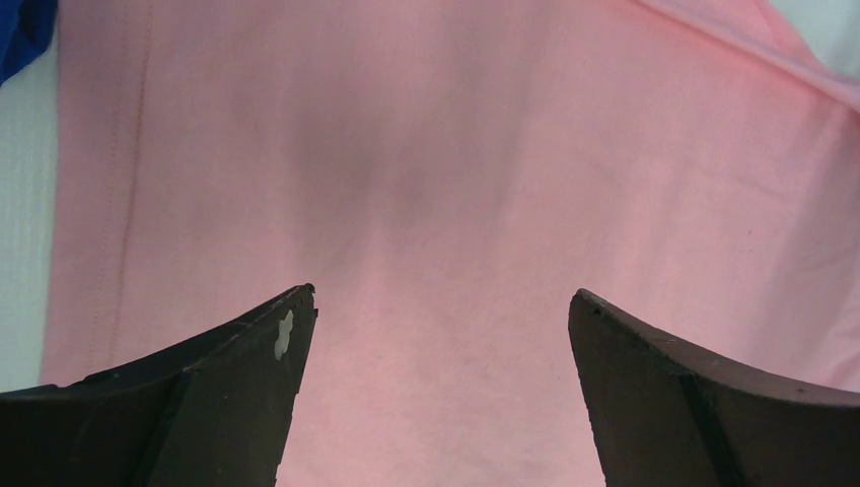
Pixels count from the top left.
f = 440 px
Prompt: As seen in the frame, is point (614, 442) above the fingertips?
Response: No.

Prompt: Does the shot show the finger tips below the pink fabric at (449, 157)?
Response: Yes.

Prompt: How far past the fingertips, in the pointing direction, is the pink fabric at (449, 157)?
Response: 0.076 meters.

